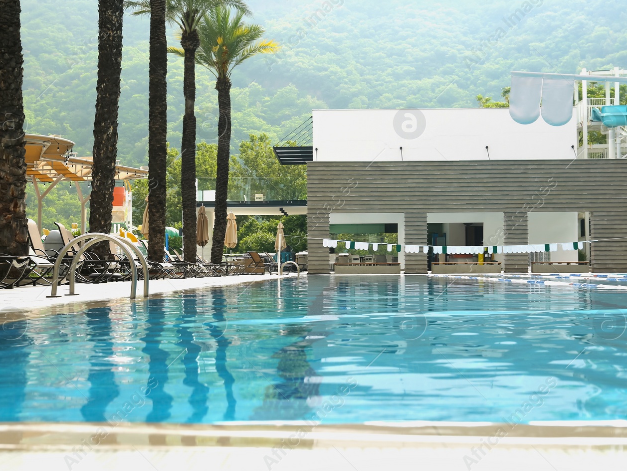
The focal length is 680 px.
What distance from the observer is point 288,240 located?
56.6m

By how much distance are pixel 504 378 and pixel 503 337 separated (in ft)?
5.71

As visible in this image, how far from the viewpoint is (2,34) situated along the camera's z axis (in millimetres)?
10028

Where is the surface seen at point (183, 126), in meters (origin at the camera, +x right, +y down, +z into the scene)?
(-4.16, -3.50, 21.62)

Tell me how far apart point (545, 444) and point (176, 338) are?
3.33 meters

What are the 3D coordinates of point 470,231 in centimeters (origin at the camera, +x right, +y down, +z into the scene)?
(807, -23, 3492)

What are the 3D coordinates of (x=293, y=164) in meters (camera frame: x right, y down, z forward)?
(-1.02, -3.65, 34.56)

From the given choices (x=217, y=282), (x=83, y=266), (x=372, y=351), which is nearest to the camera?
(x=372, y=351)

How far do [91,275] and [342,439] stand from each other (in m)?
11.5

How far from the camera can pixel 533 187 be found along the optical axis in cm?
2903

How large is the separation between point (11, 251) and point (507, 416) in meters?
9.34

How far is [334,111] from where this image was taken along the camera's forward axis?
31486 mm

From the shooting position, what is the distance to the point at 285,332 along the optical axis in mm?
5228

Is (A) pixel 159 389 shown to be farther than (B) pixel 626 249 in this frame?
No

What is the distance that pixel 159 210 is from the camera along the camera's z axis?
56.6 ft

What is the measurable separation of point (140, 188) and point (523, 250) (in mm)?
55296

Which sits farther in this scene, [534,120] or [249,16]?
[249,16]

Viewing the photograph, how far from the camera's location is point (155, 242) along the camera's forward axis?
56.0 ft

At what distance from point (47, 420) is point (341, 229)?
33.3 metres

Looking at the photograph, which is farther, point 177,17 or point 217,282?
point 177,17

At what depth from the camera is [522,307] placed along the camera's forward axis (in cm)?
774

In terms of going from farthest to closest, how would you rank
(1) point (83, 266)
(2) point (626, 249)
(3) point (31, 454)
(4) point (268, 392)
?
1. (2) point (626, 249)
2. (1) point (83, 266)
3. (4) point (268, 392)
4. (3) point (31, 454)

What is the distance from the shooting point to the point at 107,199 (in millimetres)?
13384
